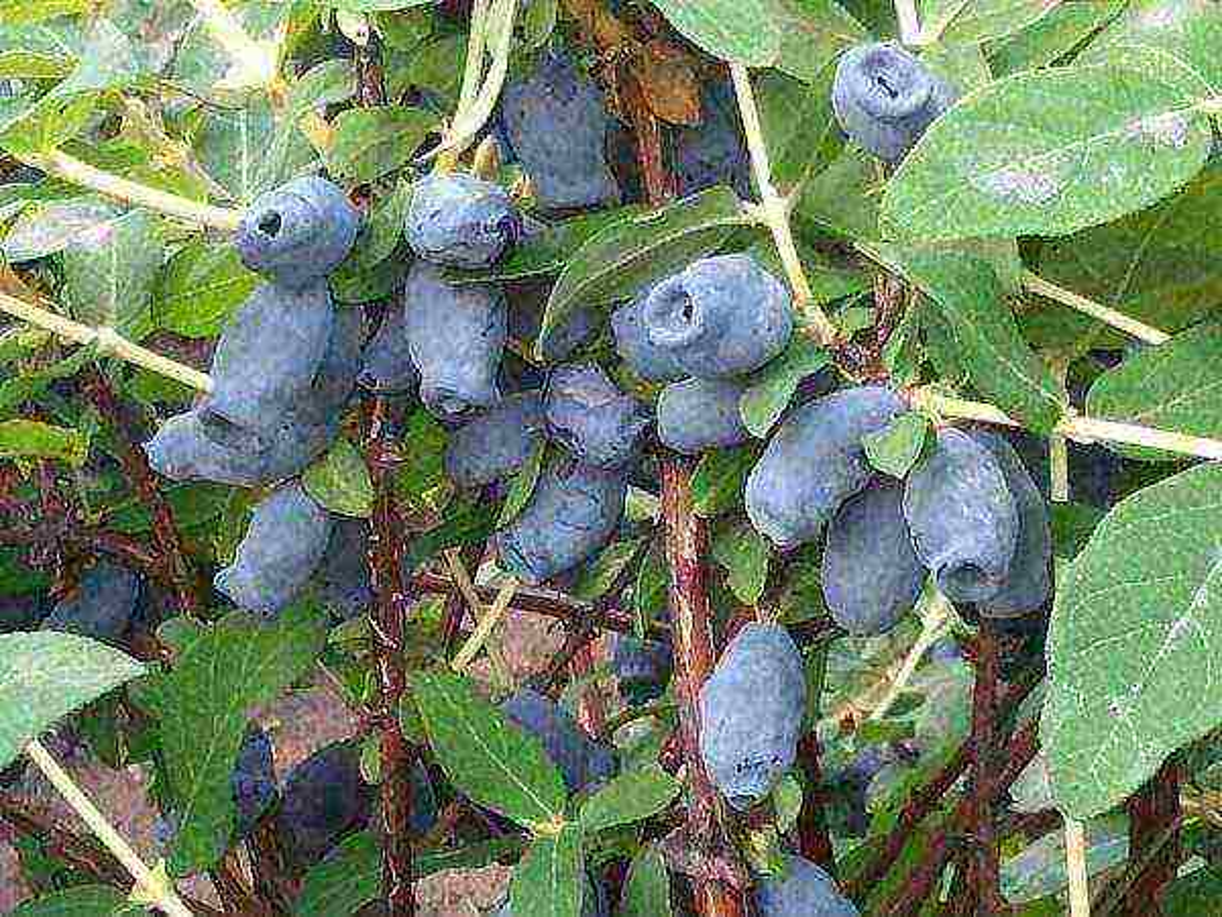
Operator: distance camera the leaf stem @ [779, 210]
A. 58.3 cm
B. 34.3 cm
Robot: B. 34.3 cm
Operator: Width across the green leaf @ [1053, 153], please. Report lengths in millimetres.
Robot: 17 mm
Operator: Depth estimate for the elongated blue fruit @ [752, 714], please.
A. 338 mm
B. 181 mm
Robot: A. 338 mm
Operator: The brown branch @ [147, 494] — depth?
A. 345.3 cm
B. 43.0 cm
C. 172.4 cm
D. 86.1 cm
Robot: B. 43.0 cm
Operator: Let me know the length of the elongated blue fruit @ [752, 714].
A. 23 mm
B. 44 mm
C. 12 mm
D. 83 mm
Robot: A. 23 mm
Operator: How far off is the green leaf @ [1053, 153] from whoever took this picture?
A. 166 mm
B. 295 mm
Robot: B. 295 mm
